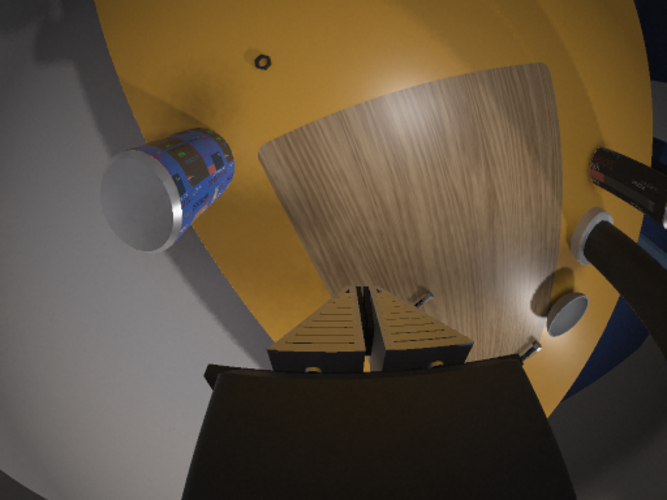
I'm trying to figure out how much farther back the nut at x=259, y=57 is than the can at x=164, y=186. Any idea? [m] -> The nut at x=259, y=57 is 0.046 m farther back.
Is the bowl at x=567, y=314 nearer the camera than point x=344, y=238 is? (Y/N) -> N
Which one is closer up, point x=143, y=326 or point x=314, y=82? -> Point x=314, y=82 is nearer the lens.
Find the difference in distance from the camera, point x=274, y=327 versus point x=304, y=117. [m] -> Depth difference is 0.134 m.
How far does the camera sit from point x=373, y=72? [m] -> It's about 0.191 m away.
